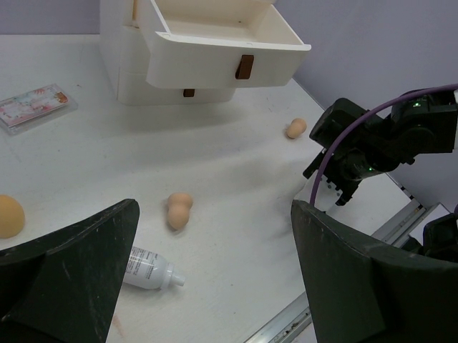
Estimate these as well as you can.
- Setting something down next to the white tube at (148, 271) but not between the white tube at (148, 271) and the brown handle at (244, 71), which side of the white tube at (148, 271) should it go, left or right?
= left
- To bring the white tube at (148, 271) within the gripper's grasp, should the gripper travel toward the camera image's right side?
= no
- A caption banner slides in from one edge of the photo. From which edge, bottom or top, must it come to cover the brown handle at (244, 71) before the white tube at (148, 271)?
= top
